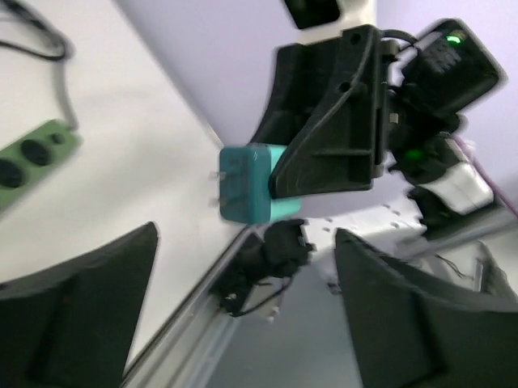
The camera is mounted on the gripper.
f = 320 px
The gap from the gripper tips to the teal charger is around 3.6 cm.
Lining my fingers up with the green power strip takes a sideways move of 25.5 cm left.
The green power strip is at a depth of 36.4 cm.
